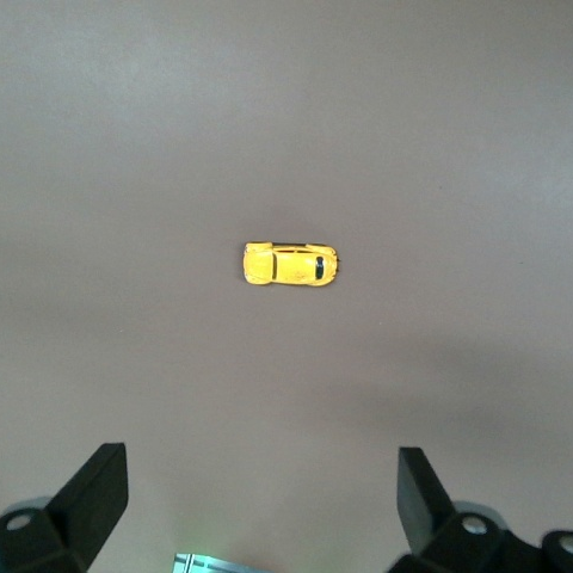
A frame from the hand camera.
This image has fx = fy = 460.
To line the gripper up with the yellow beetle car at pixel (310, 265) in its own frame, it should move 3.0 cm right and 4.4 cm up.
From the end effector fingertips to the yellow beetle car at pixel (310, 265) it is 35.5 cm.
